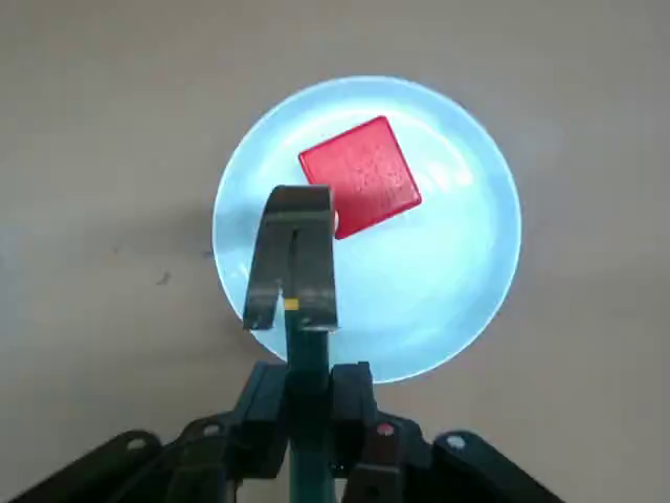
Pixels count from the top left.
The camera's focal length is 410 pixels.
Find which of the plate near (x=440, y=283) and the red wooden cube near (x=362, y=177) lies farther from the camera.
plate
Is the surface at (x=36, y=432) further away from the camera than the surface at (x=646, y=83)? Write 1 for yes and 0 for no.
1
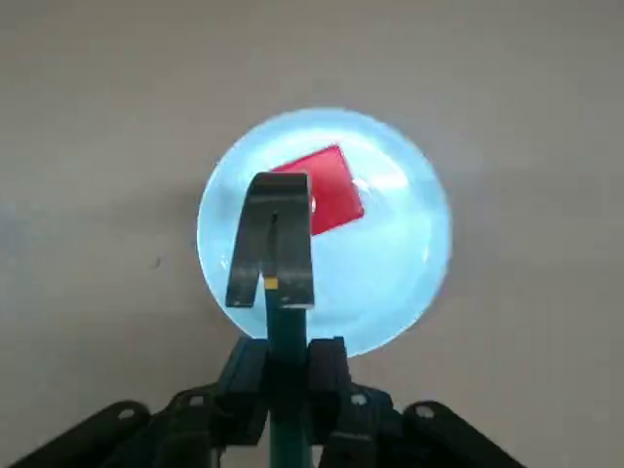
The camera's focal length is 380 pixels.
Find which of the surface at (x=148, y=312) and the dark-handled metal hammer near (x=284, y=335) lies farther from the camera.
surface at (x=148, y=312)
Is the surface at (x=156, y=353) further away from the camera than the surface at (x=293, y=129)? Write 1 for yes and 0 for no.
1
